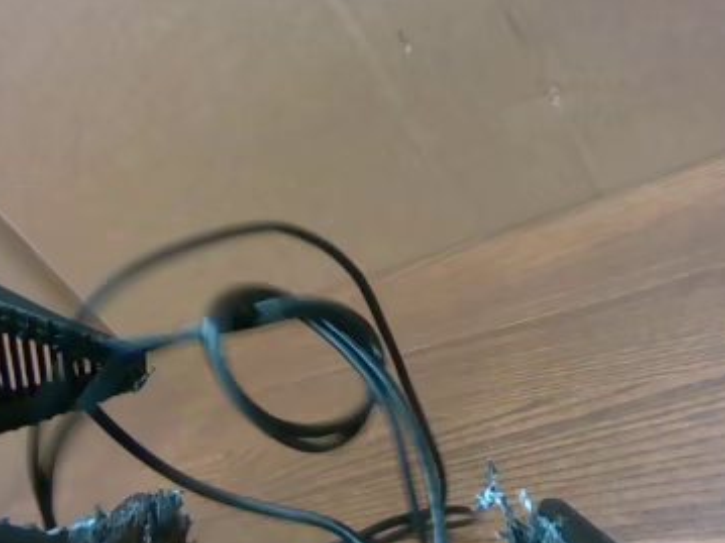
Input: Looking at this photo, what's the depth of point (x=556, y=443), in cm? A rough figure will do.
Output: 45 cm
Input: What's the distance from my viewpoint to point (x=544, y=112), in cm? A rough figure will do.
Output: 62 cm
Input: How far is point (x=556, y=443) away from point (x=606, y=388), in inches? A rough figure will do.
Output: 2 in
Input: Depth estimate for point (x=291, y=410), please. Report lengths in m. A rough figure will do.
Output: 0.69 m
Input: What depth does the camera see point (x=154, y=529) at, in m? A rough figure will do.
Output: 0.08 m
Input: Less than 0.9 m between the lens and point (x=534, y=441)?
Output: yes
